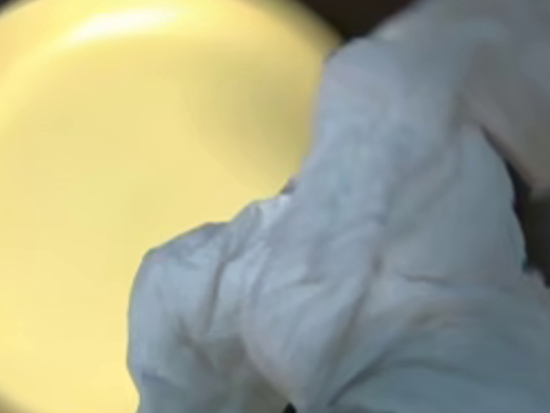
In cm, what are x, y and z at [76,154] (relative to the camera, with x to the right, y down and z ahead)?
(-7.3, -1.9, 27.1)

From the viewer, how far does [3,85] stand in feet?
0.90

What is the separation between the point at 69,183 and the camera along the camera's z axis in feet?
0.88

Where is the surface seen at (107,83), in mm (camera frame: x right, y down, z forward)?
(-63, -47, 275)

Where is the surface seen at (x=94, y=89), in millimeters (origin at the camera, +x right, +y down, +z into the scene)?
(-68, -44, 275)

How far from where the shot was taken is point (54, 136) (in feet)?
0.90

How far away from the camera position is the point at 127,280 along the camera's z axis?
25.9 cm

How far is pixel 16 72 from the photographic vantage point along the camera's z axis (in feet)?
0.90

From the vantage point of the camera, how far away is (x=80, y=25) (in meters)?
0.27

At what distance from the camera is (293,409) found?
92 millimetres

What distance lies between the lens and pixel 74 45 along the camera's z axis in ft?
0.90

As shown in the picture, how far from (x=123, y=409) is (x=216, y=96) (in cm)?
11.5

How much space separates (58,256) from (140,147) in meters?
0.05

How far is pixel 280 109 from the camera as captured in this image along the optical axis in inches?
10.32
